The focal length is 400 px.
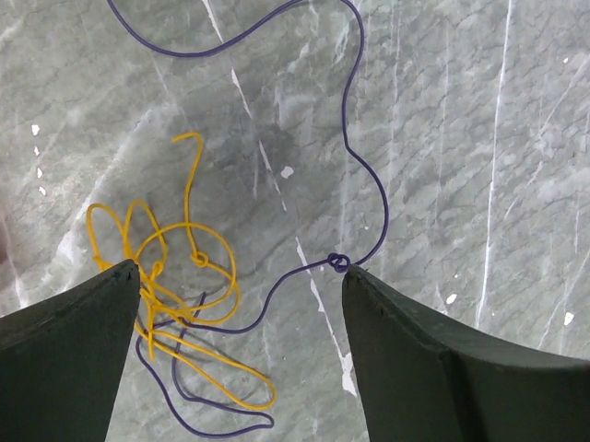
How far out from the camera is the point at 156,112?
7.71 inches

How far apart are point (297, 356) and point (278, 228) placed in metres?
0.081

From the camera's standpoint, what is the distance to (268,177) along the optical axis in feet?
0.723

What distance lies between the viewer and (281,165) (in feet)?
0.727

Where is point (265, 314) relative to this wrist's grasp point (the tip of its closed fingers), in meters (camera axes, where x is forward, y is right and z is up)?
(0.084, 0.003, -0.036)

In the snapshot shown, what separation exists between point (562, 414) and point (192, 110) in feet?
0.628

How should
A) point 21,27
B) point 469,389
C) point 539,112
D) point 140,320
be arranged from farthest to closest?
point 539,112 → point 140,320 → point 21,27 → point 469,389

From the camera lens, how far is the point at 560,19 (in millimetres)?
269

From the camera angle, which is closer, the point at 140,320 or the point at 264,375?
the point at 140,320

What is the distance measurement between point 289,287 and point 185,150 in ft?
0.321

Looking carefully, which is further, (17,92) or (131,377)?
(131,377)

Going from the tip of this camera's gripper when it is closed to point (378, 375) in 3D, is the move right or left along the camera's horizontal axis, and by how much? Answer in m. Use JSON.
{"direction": "right", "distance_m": 0.042}

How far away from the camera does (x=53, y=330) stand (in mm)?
81

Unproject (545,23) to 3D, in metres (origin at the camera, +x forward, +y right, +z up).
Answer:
(0.266, 0.157, 0.125)

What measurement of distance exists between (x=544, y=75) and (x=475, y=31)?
6.0cm

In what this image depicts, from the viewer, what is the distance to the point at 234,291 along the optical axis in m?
0.223

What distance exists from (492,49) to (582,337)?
0.225 meters

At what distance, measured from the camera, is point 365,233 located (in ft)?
0.805

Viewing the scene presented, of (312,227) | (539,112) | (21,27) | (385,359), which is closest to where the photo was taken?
(385,359)

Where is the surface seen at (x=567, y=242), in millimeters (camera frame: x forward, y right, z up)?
(300, 193, -15)

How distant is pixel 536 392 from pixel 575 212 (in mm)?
300

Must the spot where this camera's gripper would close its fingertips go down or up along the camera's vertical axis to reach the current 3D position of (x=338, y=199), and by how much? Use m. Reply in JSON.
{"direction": "up", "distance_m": 0.031}

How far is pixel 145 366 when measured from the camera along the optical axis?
212mm

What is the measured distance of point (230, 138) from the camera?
210 mm

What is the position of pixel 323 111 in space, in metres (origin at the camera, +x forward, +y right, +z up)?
(0.225, 0.015, 0.061)

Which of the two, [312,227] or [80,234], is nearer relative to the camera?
[80,234]

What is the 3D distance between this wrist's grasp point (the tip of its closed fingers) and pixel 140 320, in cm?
9.4
